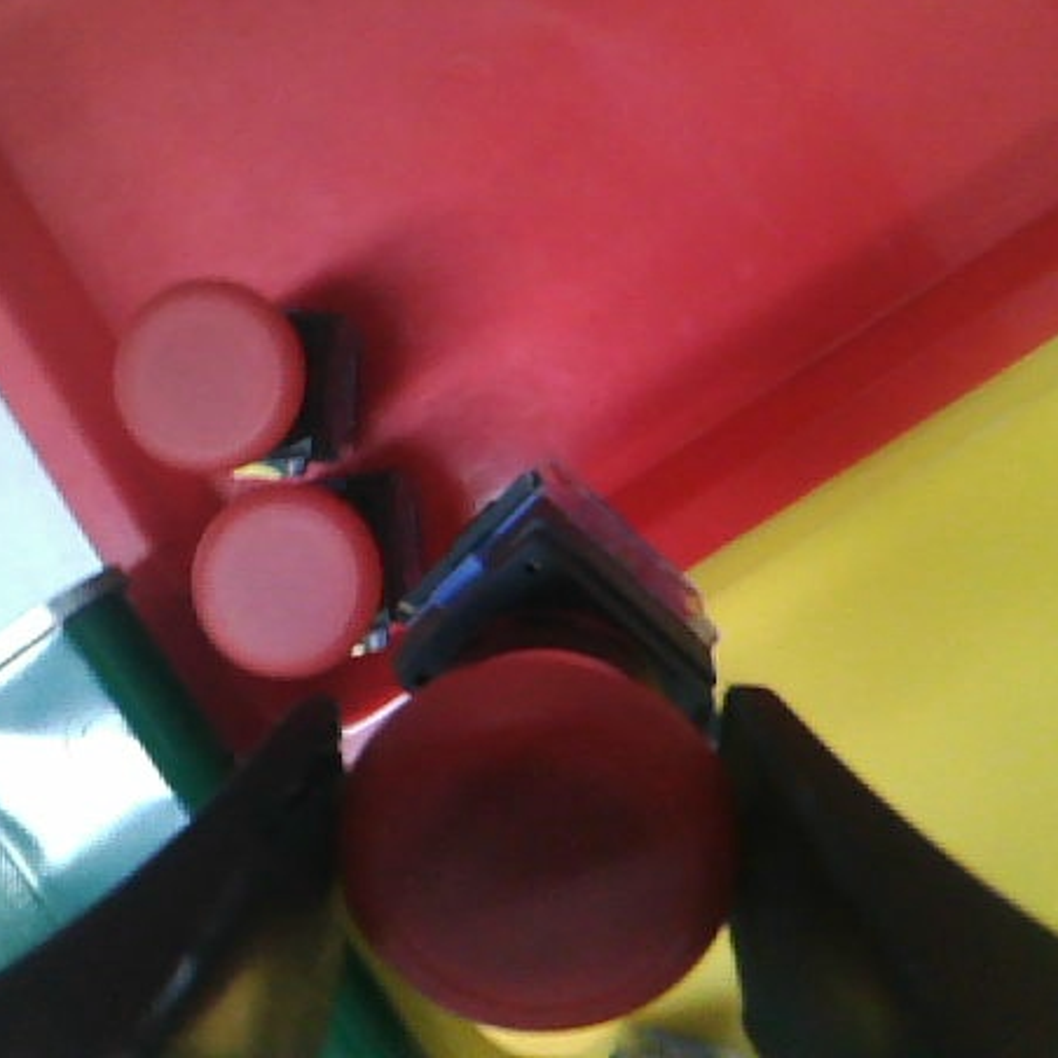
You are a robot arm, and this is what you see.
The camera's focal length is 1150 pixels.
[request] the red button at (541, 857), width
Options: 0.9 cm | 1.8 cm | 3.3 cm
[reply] 3.3 cm
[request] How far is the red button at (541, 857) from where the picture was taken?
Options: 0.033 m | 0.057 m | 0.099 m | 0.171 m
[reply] 0.099 m
